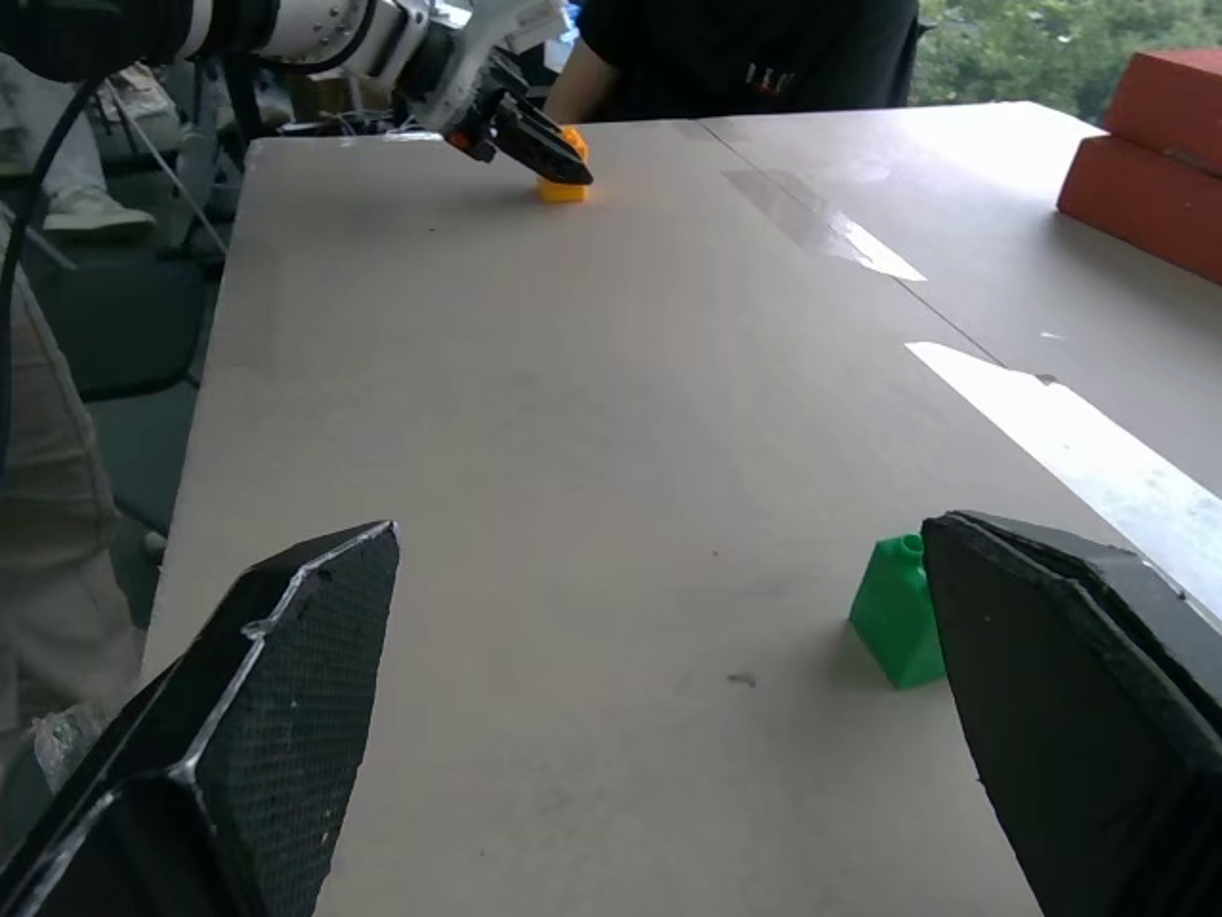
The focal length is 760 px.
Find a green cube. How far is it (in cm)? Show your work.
Location: (900, 610)
Endpoints: (878, 541), (905, 688)
Apparent size = sqrt((905 - 878)^2 + (688 - 541)^2) = 149 px
Actual size: about 4.6 cm
Distance from the camera = focal length * actual size / apparent size = 760 * 4.6 / 149 = 23.5 cm
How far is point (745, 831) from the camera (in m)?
0.20
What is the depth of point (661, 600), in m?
0.26
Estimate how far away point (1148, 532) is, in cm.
29.2
